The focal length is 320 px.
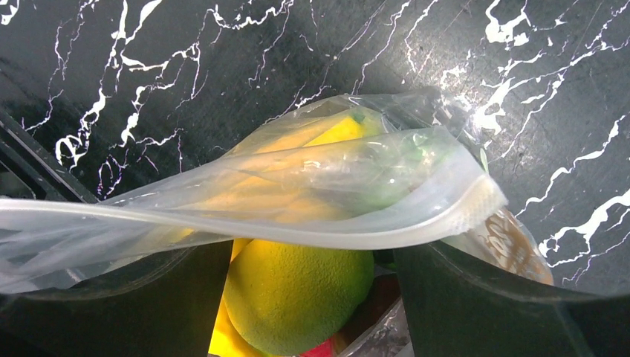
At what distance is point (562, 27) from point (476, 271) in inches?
7.03

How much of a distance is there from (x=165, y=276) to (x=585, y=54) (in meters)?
0.239

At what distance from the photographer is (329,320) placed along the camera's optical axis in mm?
134

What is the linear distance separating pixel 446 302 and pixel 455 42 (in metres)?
0.169

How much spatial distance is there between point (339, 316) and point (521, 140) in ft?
0.529

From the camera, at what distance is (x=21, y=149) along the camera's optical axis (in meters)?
0.306

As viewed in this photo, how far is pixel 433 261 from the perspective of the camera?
9.7 cm

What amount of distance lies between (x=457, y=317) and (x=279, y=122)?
182 mm

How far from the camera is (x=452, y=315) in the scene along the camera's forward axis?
0.084 metres

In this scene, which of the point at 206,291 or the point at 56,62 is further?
the point at 56,62

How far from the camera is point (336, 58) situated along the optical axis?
21.6 centimetres

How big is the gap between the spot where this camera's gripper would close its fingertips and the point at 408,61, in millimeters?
128

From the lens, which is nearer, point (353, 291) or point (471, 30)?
point (353, 291)

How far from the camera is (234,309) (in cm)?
13.7

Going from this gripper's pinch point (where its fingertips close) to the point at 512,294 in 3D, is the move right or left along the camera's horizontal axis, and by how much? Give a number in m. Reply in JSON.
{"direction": "right", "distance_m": 0.041}

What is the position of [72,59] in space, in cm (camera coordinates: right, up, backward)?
(-20.2, 10.1, -26.5)

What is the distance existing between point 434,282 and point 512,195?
0.499 feet

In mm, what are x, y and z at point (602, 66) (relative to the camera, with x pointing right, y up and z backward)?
(165, 66, -183)

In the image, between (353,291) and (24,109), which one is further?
(24,109)

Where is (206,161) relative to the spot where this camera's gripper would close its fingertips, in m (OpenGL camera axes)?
(-0.086, 0.036, -0.111)

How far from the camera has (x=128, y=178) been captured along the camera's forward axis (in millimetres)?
284

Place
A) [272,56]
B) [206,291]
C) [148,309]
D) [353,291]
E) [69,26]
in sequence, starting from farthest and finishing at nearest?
[69,26], [272,56], [353,291], [206,291], [148,309]

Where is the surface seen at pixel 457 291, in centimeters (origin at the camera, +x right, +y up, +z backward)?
(3.6, -2.8, -8.1)

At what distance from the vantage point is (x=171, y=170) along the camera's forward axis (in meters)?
0.271

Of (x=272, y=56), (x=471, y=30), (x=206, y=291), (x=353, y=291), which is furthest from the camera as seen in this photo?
(x=272, y=56)

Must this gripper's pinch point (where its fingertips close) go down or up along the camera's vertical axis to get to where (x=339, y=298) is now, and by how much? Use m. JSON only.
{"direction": "down", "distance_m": 0.030}

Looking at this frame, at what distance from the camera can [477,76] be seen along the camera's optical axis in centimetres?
19.9
